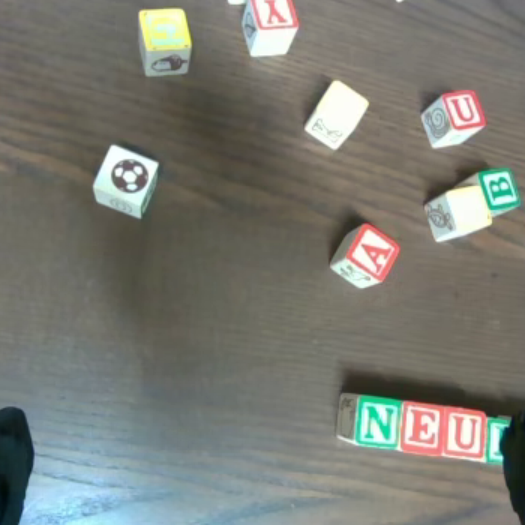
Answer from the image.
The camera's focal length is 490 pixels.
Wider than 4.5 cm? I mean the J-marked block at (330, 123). No
